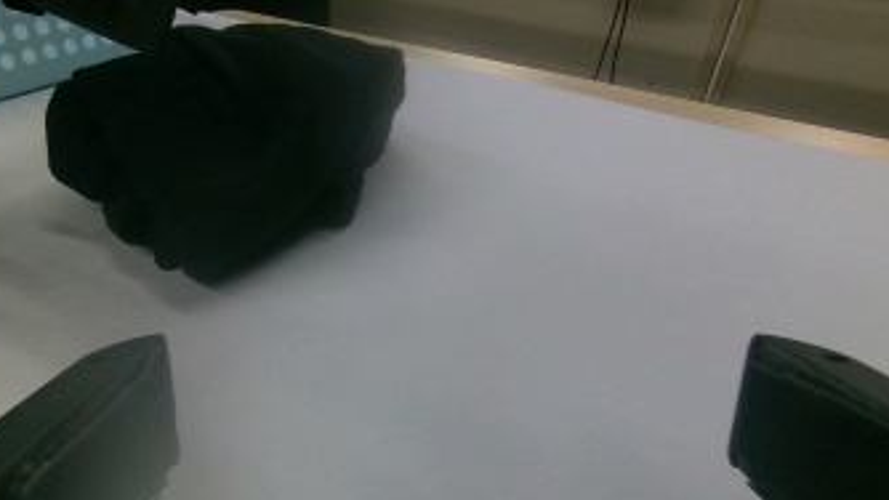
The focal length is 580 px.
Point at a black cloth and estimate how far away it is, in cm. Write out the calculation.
Pixel: (222, 134)
Endpoints: (93, 200), (403, 66)
Span in pixels = √((403 − 93)² + (200 − 66)²) = 338 px
True span ≈ 14.8 cm
Distance = focal length × true span ÷ span in pixels = 580 × 14.8 ÷ 338 = 25.4 cm
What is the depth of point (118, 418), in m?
0.07
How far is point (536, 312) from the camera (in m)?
0.22
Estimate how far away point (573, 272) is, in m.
0.24
